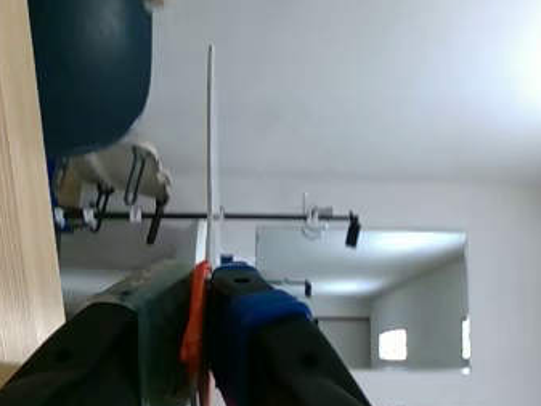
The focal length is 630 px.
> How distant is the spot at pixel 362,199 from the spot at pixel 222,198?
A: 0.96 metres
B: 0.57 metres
B
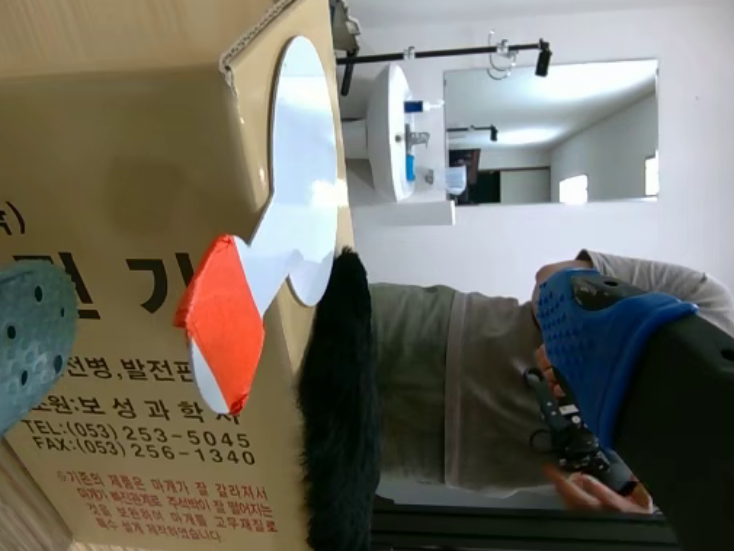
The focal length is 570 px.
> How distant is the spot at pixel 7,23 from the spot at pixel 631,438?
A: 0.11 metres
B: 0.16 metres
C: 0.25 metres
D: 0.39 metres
B
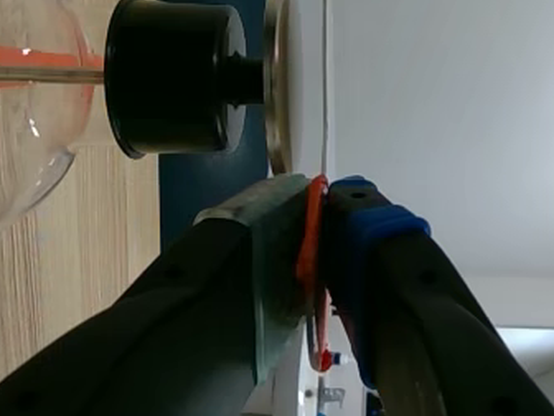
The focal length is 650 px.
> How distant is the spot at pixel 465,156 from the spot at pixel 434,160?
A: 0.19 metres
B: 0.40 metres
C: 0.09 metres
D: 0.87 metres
C
